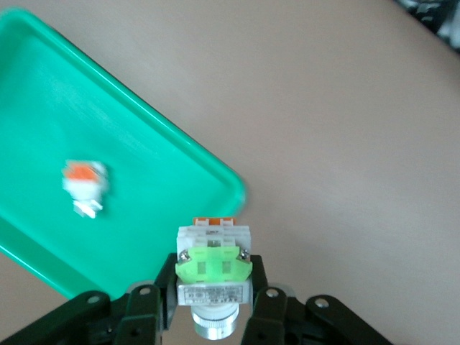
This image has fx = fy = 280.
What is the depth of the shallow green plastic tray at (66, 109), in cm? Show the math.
Physical size ≈ 25.0 cm
Edges: (7, 254), (133, 94)
Apparent size = √((133 − 7)² + (254 − 94)²) = 204 px
Distance = focal length × physical size / apparent size = 280 × 25.0 / 204 = 34.3 cm
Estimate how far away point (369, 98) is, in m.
0.338
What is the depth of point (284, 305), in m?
0.109
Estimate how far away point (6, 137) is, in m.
0.341
